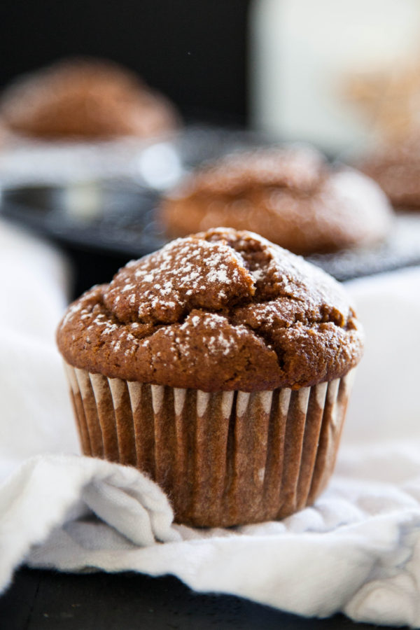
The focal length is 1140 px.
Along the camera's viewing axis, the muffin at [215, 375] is 261 millimetres out.
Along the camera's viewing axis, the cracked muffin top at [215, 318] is 266 millimetres out.
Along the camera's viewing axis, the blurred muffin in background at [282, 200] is 409 millimetres out.
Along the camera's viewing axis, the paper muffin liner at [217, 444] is 274 millimetres out.
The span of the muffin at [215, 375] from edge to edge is 71 millimetres.
